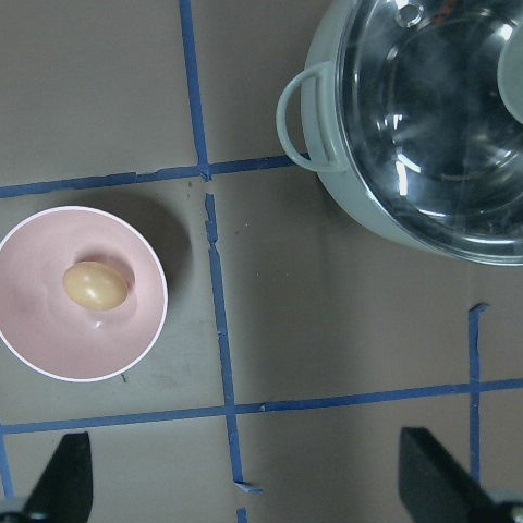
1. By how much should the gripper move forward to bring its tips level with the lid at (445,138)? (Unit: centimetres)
17.5 cm
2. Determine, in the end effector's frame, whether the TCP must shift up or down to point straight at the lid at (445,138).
up
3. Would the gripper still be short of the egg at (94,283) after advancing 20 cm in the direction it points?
yes
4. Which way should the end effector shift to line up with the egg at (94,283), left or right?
left
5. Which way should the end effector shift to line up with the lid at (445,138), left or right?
right
